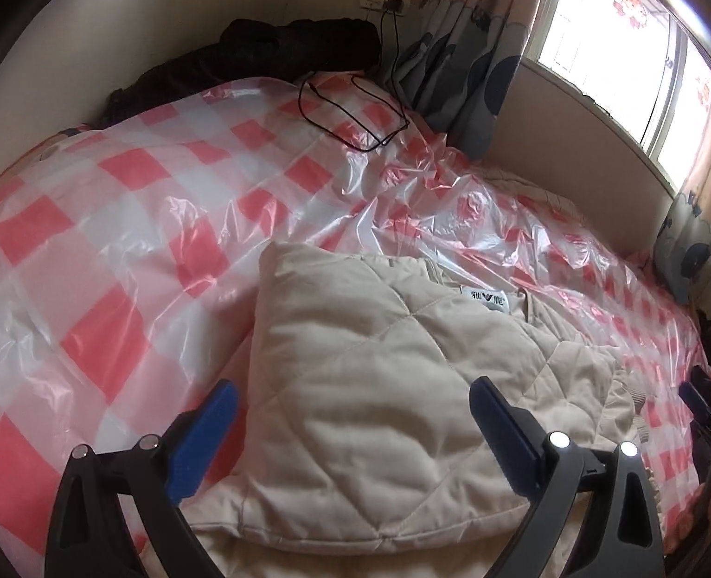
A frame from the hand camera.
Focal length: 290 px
1. Note to self: check how much farther the curtain located at (464, 75) is from the camera than the cream quilted jacket located at (367, 400). Use centimeters. Tell me briefly.
That's about 41.2 centimeters.
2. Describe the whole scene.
A folded cream quilted garment lies on a surface covered with shiny red-and-white checked plastic, with black gripper fingers reaching in from the bottom of the view. Behind it are a black cable, a dark bundle by the wall, and patterned grey curtains beside a bright window.
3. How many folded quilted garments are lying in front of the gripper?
There is one folded quilted garment in front of the gripper.
4. please estimate depth for the red-and-white checked plastic sheet located at (135, 210)
Use centimeters. Tell me briefly.
It's roughly 16.3 centimeters from the lens.
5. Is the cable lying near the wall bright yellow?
No, the cable lying near the wall is black.
